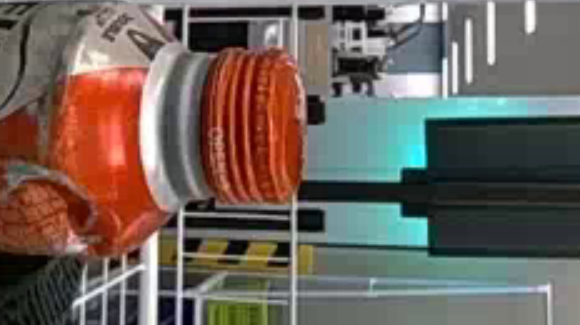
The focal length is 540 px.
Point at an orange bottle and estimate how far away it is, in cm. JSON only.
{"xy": [46, 123], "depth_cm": 11.0}
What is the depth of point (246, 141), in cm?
11.8
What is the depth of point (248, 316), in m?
1.675
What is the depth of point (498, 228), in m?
1.234
